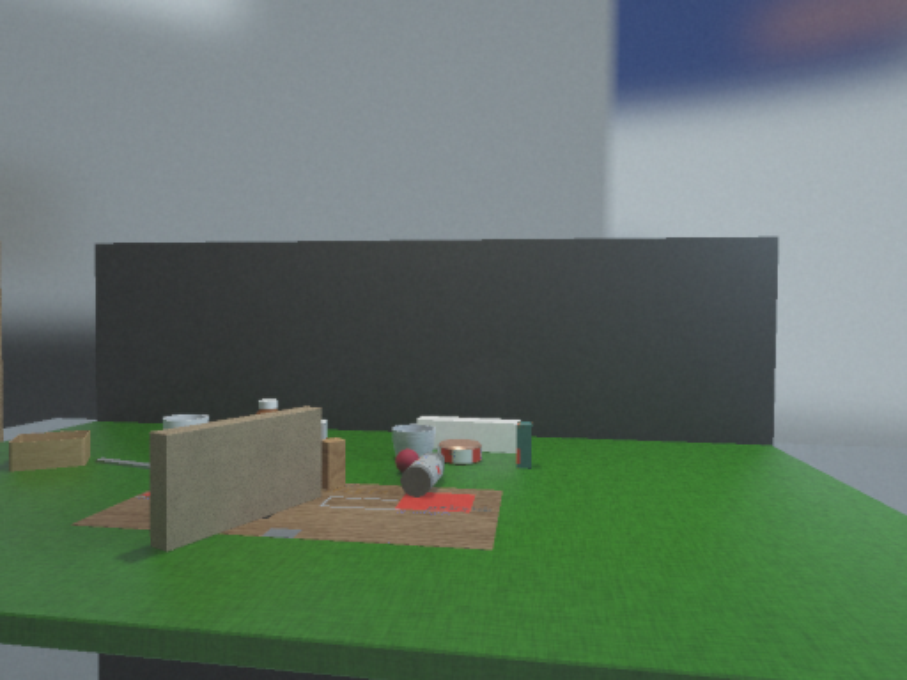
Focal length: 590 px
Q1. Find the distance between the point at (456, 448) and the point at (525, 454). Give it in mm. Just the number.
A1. 128

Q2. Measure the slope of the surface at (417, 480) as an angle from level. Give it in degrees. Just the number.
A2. 89

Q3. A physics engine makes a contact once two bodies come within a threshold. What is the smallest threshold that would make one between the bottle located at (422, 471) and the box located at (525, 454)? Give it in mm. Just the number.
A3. 140

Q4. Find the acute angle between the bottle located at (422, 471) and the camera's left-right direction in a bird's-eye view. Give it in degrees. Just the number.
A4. 79

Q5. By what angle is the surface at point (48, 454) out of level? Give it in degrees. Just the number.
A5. 90

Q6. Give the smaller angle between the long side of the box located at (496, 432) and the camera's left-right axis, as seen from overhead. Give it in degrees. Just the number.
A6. 12

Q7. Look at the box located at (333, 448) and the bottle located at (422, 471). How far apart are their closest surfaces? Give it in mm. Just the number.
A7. 101

